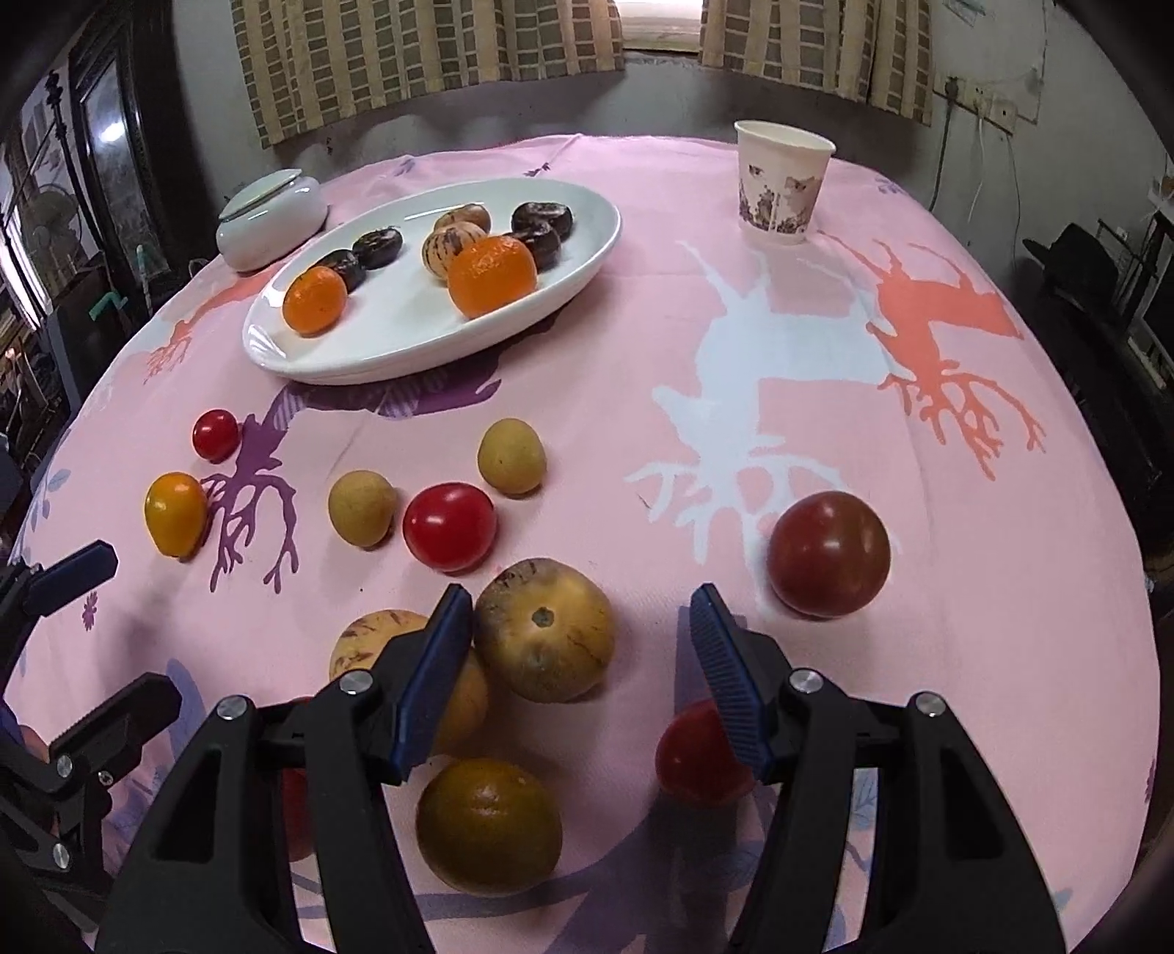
1. Which is closer to where the photo was taken from, the small red tomato at (x=829, y=544) or the paper cup? Reply in plain English.
The nearer one is the small red tomato.
2. Which one is less deep in the scene, the dark red tomato at (x=450, y=521) or the white oval plate? Reply in plain English.
Looks like the dark red tomato.
3. Do you know how wide the dark red tomato at (x=450, y=521) is? Reply in plain English.
That'd be about 3.1 cm.
